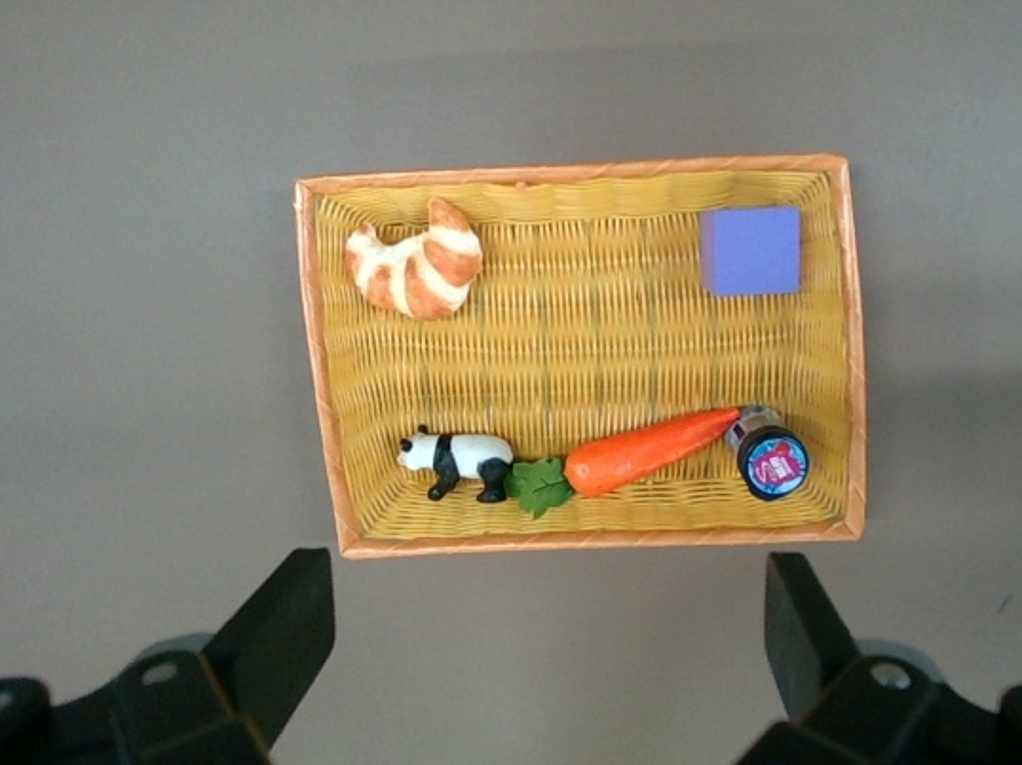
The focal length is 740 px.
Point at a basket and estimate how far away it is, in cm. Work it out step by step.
Position in the image: (586, 336)
Edges: (313, 370), (862, 344)
Span in the image = √((862 - 313)² + (370 - 344)²) = 550 px
Real span ≈ 39.6 cm
Depth = focal length × real span / span in the image = 740 × 39.6 / 550 = 53.3 cm
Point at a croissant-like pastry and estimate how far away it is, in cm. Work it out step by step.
Position in the image: (422, 276)
Edges: (360, 288), (479, 243)
Span in the image = √((479 - 360)² + (288 - 243)²) = 127 px
Real span ≈ 9.6 cm
Depth = focal length × real span / span in the image = 740 × 9.6 / 127 = 55.9 cm
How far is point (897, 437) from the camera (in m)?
0.603
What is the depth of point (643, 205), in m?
0.561
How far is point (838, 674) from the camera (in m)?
0.110
